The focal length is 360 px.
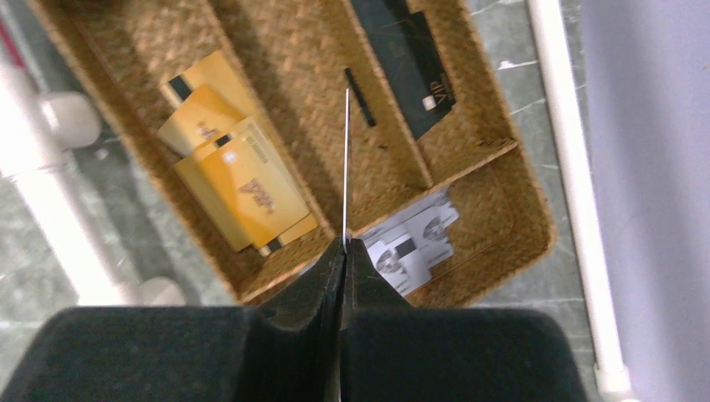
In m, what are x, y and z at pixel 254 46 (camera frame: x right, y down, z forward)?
(-0.086, -0.123, 0.291)

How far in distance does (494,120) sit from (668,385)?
1.090ft

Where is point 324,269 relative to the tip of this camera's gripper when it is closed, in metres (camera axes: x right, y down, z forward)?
(-0.005, 0.001, -0.045)

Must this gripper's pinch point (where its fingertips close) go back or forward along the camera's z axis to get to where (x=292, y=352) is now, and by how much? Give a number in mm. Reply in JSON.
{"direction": "back", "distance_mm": 102}

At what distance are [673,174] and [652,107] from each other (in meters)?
0.062

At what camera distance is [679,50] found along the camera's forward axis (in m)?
0.291

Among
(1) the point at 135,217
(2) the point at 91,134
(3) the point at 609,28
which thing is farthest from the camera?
(3) the point at 609,28

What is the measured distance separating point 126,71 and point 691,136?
45.3 centimetres

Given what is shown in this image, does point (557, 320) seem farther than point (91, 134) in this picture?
Yes

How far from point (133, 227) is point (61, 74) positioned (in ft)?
0.402

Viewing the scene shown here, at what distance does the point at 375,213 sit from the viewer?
0.290 metres

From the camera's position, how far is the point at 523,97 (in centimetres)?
35.4

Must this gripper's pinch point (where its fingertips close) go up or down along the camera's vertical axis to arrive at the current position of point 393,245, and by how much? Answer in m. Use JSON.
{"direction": "down", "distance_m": 0.024}

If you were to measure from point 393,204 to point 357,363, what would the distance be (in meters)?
0.257

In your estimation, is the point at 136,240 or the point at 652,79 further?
the point at 652,79

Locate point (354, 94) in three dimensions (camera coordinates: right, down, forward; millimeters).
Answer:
(-6, -91, 314)

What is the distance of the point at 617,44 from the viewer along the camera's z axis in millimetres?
338

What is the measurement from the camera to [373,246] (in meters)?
0.331

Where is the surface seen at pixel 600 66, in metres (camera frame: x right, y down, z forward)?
(0.238, -0.132, 0.358)

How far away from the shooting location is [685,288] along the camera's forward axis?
0.329 meters

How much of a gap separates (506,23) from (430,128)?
0.125 m

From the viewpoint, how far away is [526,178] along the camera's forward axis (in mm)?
308

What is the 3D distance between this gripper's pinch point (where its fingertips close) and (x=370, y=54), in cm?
16.1

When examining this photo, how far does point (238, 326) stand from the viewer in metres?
0.032

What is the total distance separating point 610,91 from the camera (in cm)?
35.4

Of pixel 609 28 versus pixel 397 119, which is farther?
pixel 609 28

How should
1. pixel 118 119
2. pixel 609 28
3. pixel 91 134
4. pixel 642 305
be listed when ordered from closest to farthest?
1. pixel 118 119
2. pixel 91 134
3. pixel 609 28
4. pixel 642 305
